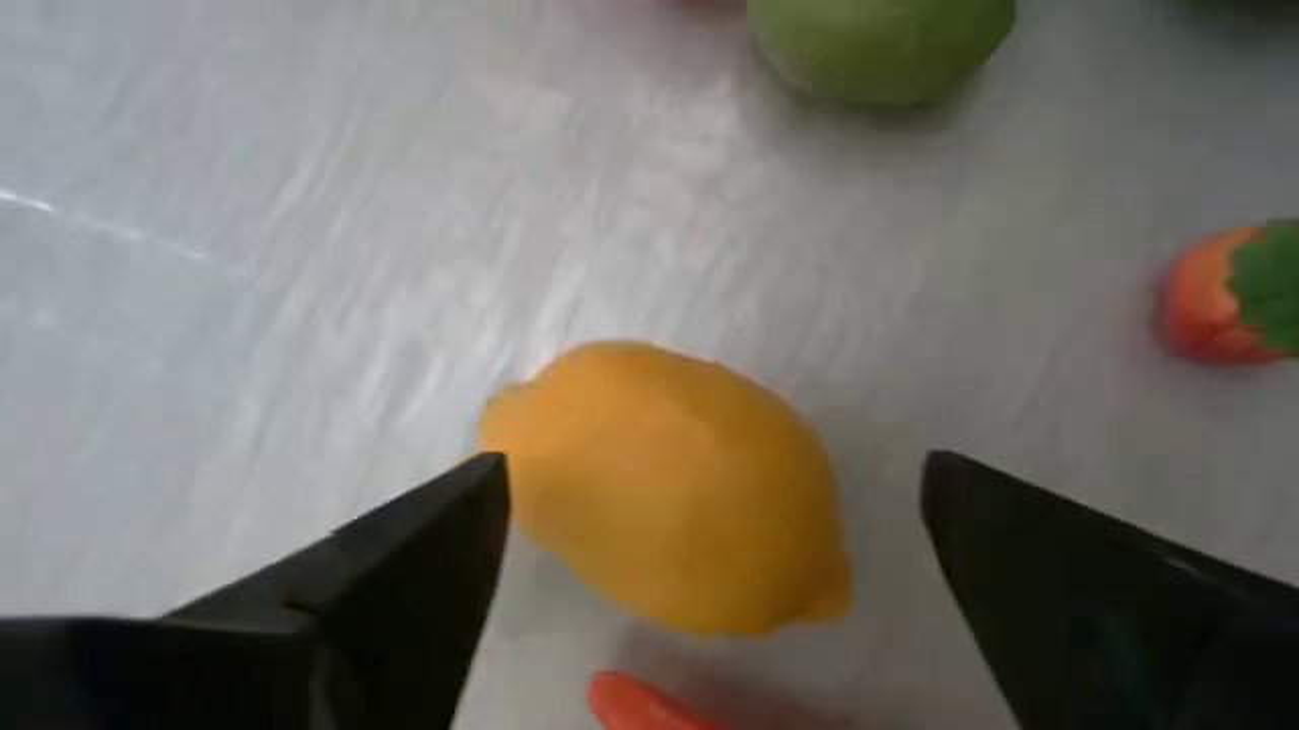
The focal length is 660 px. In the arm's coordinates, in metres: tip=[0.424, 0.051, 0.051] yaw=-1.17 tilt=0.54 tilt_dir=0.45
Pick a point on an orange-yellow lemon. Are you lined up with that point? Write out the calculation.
Orange-yellow lemon: at (666, 487)
Spot straight below the gripper: (716, 485)
Error right in the picture ≈ -0.009 m
Error up in the picture ≈ -0.001 m
Picture right, in the arm's axes = (cos(yaw), sin(yaw)) = (cos(-1.17), sin(-1.17)) = (0.390, -0.921)
Picture up, in the arm's axes = (-sin(yaw), cos(yaw)) = (0.921, 0.390)
Move = error right · picture right + error up · picture up = -0.009 · (0.390, -0.921) + (-0.001) · (0.921, 0.390) = (-0.004, 0.008) m
Goal = tip + move = (0.424, 0.051) + (-0.004, 0.008) = (0.420, 0.059) m
Length of the move = √((-0.004)² + 0.008²) = 0.009 m
Lined up (within 0.02 m)? 0.009 < 0.02, so yes
